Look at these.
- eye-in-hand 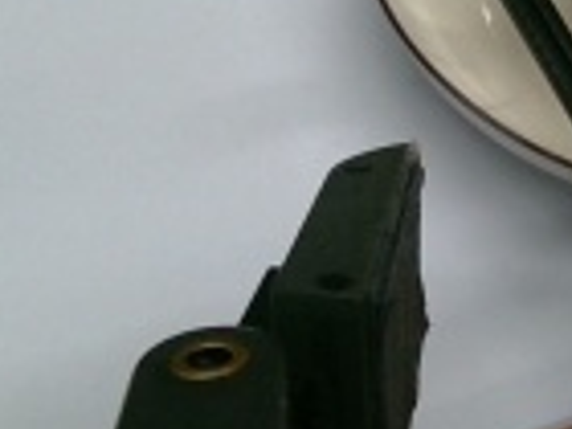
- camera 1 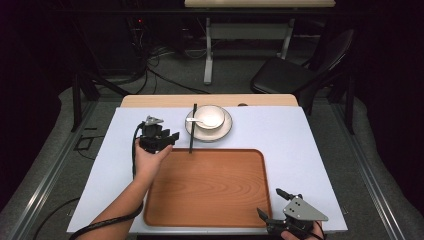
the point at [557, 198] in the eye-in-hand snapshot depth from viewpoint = 21.9 cm
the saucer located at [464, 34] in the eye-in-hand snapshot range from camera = 23.9 cm
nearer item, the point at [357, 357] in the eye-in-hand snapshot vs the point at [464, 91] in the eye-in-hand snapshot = The point at [357, 357] in the eye-in-hand snapshot
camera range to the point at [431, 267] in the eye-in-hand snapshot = 21.1 cm
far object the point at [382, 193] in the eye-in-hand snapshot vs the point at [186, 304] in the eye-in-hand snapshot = The point at [186, 304] in the eye-in-hand snapshot
